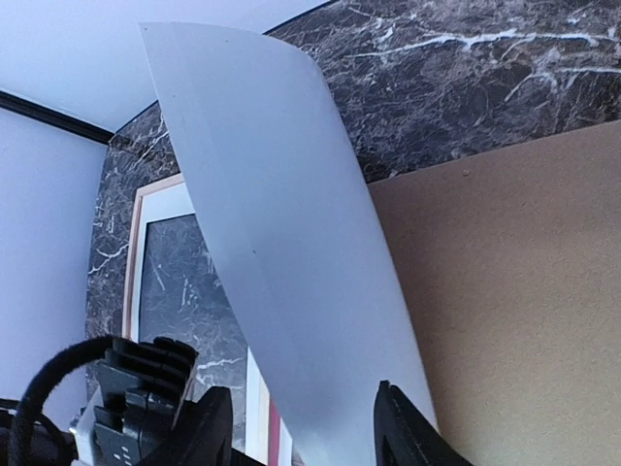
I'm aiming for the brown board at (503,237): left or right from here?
Hmm, right.

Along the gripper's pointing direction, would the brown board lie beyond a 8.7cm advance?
yes

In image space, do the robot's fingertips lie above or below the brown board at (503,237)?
The robot's fingertips appear below the brown board at (503,237) in the picture.

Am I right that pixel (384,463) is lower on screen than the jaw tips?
Yes.

